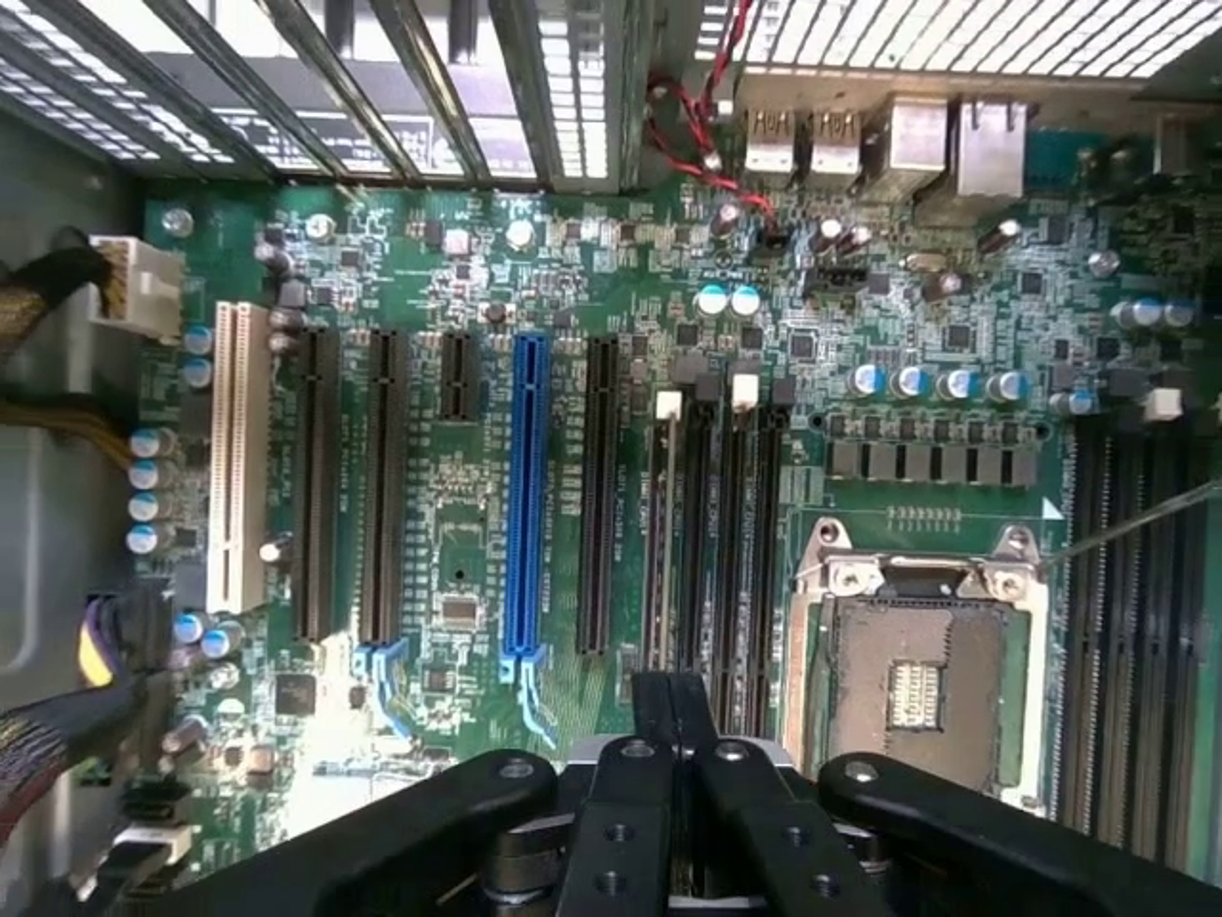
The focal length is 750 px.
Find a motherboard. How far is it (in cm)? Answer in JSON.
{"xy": [489, 457], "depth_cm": 22.0}
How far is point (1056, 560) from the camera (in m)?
0.209
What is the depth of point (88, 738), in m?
0.156
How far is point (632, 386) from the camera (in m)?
0.219
